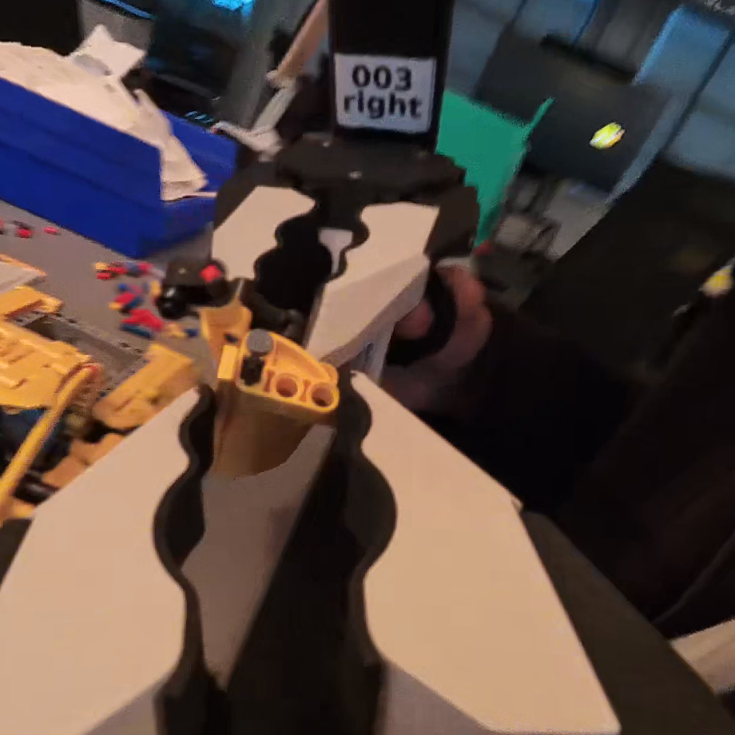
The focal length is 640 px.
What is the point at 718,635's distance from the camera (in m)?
0.282

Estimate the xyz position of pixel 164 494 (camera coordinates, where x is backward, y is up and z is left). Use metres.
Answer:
(-0.092, -0.020, 0.031)

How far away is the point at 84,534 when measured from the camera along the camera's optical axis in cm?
8.3

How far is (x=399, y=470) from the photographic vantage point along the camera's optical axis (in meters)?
0.103

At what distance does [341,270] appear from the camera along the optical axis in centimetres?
19.0

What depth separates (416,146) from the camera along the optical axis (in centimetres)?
28.5

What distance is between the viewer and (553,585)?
3.28 inches

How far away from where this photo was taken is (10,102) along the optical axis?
1.778 feet

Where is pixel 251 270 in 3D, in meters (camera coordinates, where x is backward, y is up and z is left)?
(-0.185, 0.026, 0.035)

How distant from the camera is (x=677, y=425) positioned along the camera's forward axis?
1.170 ft

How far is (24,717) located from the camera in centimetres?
5.8

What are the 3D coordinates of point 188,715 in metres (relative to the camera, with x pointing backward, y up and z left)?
(-0.068, -0.041, 0.021)
